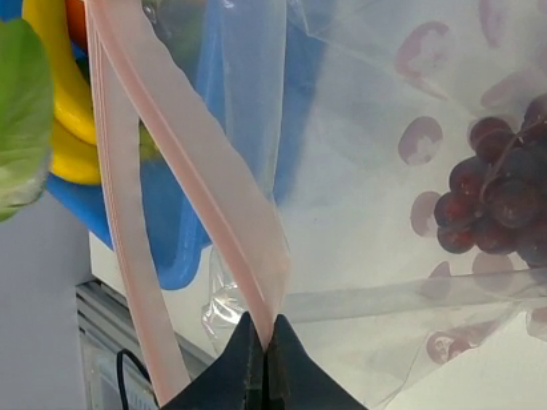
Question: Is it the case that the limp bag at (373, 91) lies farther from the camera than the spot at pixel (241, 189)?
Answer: Yes

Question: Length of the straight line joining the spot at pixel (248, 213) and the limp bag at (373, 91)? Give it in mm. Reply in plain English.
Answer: ~244 mm

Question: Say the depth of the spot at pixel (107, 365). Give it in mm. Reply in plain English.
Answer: About 746 mm from the camera.

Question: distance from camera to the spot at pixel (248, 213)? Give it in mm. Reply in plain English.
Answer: It's about 140 mm away.

